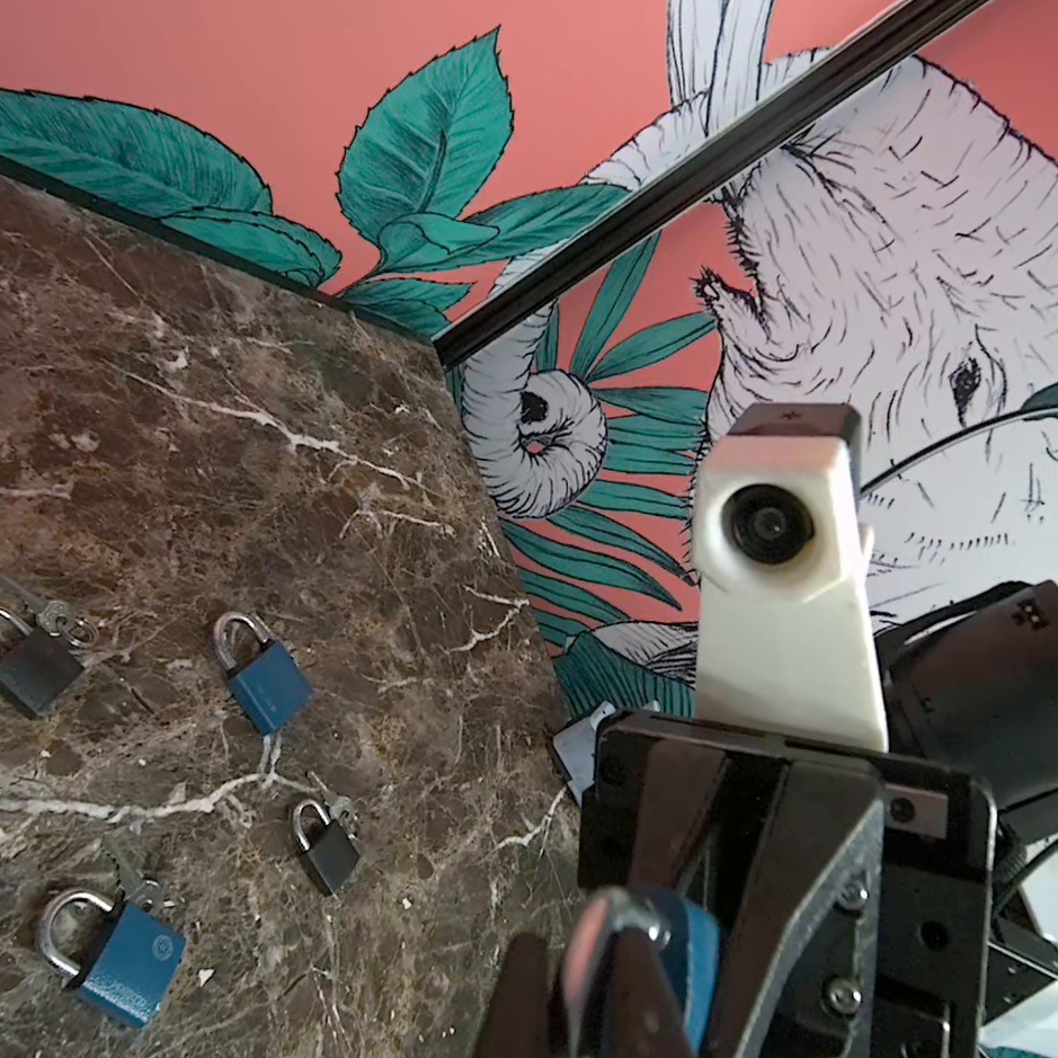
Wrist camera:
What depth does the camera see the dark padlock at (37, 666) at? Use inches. The dark padlock at (37, 666) sits about 14.0 in away.
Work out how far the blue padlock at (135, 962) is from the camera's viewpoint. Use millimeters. 336 mm from the camera.
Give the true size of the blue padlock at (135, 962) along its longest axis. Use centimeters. About 6.2 cm, I think.
